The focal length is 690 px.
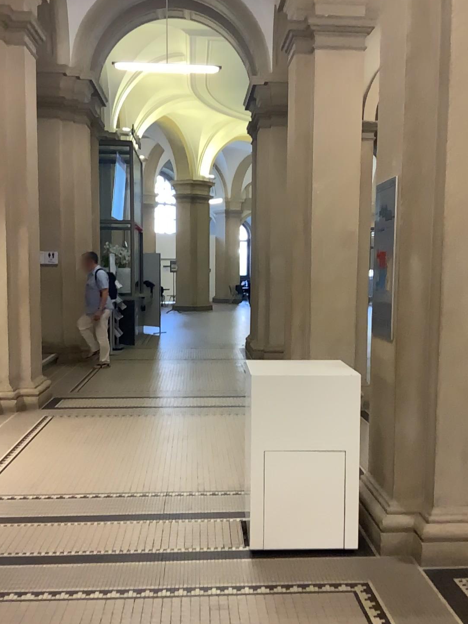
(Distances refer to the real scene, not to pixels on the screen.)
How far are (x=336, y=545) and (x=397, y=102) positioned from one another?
2429mm

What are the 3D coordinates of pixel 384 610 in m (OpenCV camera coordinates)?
(0.69, 1.37, 3.12)

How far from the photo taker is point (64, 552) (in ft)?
12.3

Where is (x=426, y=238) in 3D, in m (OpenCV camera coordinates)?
(1.03, -0.39, 3.65)

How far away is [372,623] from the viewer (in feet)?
9.86

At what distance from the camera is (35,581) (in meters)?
3.41

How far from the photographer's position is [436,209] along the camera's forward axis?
11.8 feet

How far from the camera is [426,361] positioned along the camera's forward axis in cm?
369

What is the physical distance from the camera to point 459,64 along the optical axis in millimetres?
3544

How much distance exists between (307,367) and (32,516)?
197 cm

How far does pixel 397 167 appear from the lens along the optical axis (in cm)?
375

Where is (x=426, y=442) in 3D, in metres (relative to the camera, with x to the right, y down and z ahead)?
(1.05, 0.71, 3.72)

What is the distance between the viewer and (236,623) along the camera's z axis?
3.00m

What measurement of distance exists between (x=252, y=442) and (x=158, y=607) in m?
0.97

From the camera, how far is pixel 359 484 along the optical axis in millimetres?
4068
